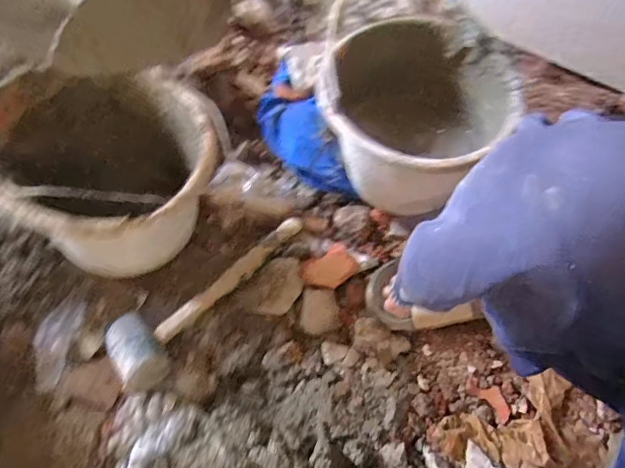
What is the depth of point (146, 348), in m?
0.570
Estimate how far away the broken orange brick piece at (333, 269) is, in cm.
64.3
